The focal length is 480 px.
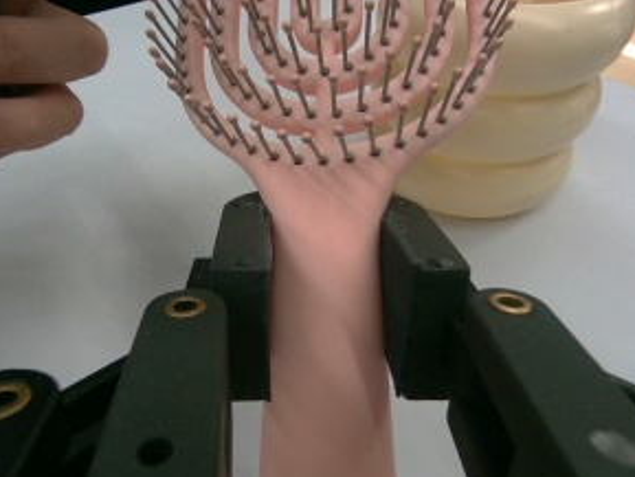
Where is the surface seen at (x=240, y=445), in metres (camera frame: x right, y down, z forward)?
(-0.026, 0.070, 0.160)

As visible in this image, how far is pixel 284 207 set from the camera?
9.7 cm

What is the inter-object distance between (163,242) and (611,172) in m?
0.245

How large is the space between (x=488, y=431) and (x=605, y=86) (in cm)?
34.9

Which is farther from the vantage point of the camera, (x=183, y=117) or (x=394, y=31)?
(x=183, y=117)

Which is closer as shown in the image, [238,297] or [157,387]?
[157,387]

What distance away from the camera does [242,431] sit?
16.3cm

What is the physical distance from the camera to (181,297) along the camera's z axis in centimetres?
7.4

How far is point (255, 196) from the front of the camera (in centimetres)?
10.9

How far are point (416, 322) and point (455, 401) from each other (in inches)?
0.58

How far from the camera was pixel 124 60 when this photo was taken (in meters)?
0.379

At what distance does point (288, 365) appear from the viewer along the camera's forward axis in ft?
0.307

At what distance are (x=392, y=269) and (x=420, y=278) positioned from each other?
1.2cm

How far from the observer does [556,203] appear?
255 mm

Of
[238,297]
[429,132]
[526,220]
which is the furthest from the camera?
[526,220]

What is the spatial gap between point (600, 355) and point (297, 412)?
5.83 inches

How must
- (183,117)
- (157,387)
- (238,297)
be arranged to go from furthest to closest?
(183,117) → (238,297) → (157,387)

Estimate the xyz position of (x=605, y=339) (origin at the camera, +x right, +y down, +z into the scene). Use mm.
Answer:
(113, 40, 195)

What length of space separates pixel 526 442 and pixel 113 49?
434 millimetres

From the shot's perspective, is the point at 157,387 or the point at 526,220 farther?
the point at 526,220

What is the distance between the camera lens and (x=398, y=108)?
9.5 cm

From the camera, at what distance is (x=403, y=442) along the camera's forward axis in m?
0.163

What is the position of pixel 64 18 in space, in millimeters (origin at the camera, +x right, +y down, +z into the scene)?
(-79, -69, 145)
